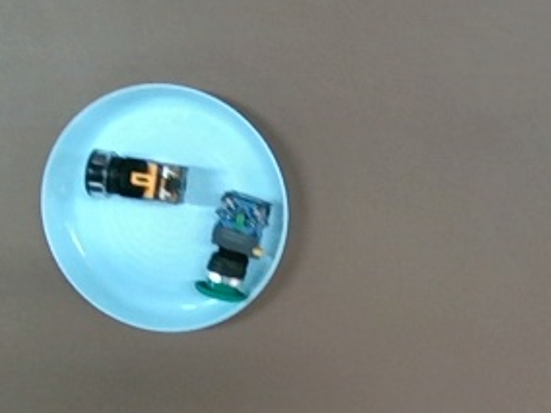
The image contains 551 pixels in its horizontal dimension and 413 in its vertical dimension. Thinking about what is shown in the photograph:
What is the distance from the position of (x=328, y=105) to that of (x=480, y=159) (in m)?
0.119

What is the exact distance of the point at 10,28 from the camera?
60.2 centimetres

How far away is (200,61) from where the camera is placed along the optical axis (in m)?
0.579

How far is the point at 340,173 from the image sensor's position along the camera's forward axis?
22.35 inches

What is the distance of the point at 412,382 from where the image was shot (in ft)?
1.879

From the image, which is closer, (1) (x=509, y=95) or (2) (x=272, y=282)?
(1) (x=509, y=95)

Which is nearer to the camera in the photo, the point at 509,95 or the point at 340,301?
the point at 509,95

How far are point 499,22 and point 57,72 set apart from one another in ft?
1.085

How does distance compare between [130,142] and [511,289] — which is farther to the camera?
[130,142]

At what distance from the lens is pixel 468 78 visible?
0.543 metres

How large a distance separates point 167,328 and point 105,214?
0.330 feet

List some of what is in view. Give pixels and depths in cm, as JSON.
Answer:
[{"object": "teal-green switch", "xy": [229, 245], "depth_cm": 55.3}, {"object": "orange switch", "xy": [142, 179], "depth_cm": 55.7}, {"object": "light blue plate", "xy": [103, 287], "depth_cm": 60.5}]

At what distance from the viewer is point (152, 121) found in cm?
58.8

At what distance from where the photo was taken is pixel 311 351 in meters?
0.585

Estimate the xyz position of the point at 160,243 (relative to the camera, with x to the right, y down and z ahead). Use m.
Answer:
(-0.086, 0.029, 0.597)

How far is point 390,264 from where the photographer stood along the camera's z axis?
1.860ft

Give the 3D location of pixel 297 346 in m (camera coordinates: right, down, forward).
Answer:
(0.018, 0.109, 0.587)

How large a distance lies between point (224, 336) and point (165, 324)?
0.046 meters
